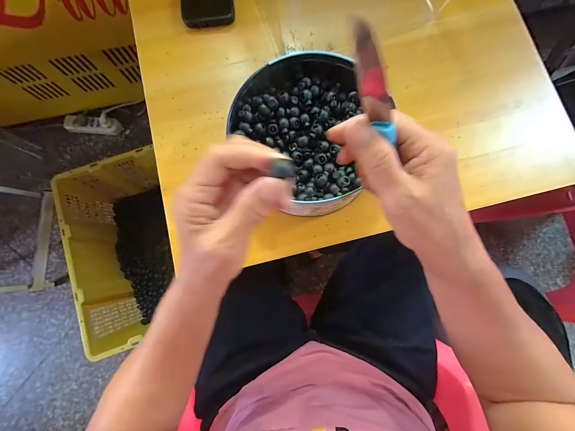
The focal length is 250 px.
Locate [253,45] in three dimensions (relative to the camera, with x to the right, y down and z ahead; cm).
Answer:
(-5.2, -26.3, 38.4)

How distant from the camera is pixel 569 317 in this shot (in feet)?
2.232

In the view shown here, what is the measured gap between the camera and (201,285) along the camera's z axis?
19.3 cm

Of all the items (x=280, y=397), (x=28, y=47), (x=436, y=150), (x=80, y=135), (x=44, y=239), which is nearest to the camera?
(x=436, y=150)

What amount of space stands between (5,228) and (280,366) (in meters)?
1.014

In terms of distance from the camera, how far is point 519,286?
53.3 centimetres

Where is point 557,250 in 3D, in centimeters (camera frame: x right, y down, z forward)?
(91.6, 11.8, 83.8)

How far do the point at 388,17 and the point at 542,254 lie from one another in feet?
3.105

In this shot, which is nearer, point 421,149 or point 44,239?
point 421,149

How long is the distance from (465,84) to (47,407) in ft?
4.403

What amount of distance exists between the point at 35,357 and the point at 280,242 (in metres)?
0.989

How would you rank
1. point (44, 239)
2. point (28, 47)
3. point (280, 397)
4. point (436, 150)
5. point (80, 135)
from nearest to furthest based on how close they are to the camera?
point (436, 150)
point (280, 397)
point (28, 47)
point (44, 239)
point (80, 135)

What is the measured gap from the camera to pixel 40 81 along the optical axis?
0.734 m

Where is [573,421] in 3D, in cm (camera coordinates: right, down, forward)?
(24.1, 17.3, 20.8)

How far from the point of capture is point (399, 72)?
376 mm

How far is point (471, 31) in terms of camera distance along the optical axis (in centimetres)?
37.6

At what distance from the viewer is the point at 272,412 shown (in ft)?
0.915

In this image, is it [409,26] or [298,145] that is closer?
[298,145]

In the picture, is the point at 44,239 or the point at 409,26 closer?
the point at 409,26

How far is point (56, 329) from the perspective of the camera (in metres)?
0.805

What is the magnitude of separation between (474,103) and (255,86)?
1.048 ft

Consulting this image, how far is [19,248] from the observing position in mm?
825

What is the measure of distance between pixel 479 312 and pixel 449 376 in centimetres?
23.5
